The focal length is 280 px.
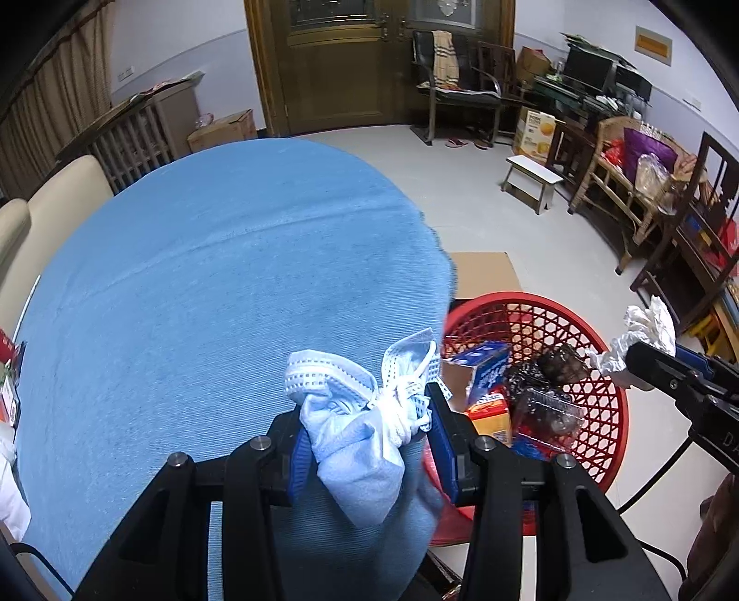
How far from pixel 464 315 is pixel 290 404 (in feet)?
0.63

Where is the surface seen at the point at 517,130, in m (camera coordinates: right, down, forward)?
(1.155, -1.440, 1.624)

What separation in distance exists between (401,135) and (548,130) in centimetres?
116.1

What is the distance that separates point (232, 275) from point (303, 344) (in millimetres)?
106

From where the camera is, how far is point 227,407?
6.47 inches

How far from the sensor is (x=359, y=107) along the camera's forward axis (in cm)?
194.4

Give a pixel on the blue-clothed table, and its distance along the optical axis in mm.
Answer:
(208,278), 234 mm

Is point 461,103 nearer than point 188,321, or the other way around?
point 188,321

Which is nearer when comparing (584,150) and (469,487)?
(469,487)

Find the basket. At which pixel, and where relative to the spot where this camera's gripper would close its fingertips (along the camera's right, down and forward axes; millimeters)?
(601, 416), offset (273, 83, 102)

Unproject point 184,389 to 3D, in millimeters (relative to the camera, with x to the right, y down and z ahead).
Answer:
(-135, 54, 172)

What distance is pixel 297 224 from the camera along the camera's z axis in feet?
0.88

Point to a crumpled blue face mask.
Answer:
(365,416)

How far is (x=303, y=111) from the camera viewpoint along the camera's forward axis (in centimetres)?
188.6

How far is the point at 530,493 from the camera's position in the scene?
60 millimetres

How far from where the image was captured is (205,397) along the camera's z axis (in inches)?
6.63

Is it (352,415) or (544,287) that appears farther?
(544,287)

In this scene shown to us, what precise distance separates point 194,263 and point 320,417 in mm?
242

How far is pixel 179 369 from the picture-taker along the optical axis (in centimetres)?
18.1

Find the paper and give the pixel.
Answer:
(647, 328)

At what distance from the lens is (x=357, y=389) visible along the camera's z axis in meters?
0.10
